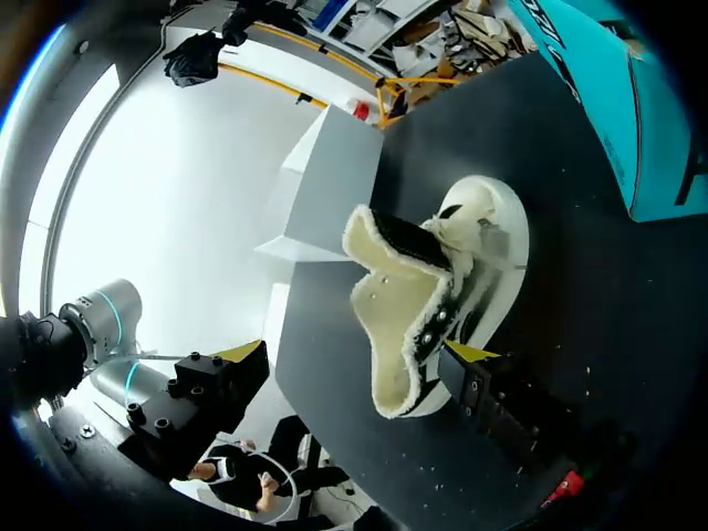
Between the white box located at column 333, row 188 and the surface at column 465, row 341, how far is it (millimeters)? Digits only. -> 325
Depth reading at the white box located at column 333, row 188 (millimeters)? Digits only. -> 396
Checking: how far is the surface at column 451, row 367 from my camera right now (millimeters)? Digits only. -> 91
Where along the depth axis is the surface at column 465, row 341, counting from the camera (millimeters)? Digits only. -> 171
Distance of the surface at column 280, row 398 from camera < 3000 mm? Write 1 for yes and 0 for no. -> 1
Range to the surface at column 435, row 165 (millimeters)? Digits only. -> 309
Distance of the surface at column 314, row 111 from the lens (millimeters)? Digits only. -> 1576
